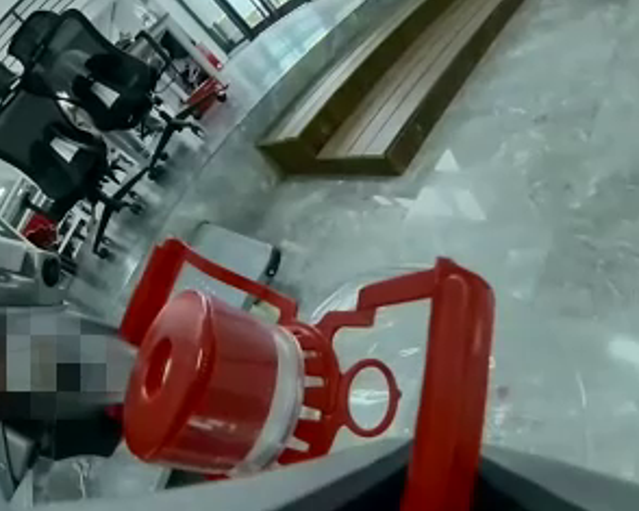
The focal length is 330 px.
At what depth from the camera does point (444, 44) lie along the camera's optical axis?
3.551 feet

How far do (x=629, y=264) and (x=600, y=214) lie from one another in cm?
12.6

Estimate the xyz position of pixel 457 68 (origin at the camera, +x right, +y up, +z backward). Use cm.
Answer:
(43.5, 66.8, -99.5)

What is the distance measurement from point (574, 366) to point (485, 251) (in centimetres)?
30.2

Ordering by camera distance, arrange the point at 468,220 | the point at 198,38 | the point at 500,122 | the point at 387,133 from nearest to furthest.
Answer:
the point at 468,220
the point at 500,122
the point at 387,133
the point at 198,38

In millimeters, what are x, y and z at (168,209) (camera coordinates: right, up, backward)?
(-614, 183, -1371)

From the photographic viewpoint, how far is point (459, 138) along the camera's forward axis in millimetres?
870

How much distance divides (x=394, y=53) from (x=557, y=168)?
0.95m

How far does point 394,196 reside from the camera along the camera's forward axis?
36.32 inches

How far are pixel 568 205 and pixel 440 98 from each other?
2.037ft

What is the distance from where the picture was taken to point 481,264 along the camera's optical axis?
610 millimetres

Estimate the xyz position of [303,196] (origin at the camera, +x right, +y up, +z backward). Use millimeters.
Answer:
(-66, 224, -1295)

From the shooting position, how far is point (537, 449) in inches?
14.57

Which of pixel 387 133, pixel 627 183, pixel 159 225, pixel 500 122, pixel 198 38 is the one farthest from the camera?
pixel 198 38

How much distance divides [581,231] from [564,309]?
0.17 m

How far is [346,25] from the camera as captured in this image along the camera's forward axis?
1494mm

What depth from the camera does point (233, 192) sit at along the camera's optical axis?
139.5cm

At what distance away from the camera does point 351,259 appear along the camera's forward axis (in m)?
0.90

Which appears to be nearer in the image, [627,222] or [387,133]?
[627,222]

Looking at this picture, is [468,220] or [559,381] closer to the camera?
[559,381]

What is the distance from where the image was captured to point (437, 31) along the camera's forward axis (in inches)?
47.28

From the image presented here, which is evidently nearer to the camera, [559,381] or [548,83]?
[559,381]

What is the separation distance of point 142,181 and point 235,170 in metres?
1.45
